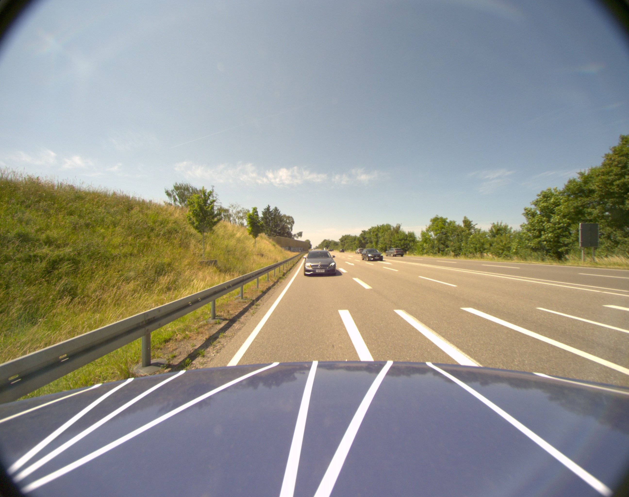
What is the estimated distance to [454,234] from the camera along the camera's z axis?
1294 inches

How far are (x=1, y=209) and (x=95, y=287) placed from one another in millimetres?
5574

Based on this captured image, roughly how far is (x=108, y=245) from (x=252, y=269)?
8905mm

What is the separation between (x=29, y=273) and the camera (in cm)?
777

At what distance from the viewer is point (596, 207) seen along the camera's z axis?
57.2ft

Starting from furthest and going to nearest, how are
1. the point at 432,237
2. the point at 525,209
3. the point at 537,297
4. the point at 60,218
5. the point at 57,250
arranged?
1. the point at 432,237
2. the point at 525,209
3. the point at 60,218
4. the point at 57,250
5. the point at 537,297

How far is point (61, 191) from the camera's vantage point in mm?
11647

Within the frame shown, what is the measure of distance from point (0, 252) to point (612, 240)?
108 ft

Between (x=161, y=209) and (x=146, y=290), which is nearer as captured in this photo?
(x=146, y=290)

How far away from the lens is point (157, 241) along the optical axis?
13.6 m

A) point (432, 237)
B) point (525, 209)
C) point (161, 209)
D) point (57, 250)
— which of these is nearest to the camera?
point (57, 250)

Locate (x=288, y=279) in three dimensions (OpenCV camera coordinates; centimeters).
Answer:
(-157, 160, 1254)

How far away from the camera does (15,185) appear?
10514 millimetres

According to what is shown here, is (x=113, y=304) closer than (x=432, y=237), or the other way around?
(x=113, y=304)

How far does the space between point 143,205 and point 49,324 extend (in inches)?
452

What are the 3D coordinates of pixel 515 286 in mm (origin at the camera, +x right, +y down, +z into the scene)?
(7943, 1399, 8778)

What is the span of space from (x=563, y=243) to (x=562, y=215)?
2566 mm

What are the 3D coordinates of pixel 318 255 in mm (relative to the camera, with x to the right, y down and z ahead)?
(211, 316, 14510)

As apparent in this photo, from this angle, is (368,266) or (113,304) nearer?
(113,304)

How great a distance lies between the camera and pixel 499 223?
29.0m

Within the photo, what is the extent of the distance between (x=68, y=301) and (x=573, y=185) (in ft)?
107

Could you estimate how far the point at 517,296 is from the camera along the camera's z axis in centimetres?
705

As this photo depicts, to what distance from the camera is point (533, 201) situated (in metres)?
21.6
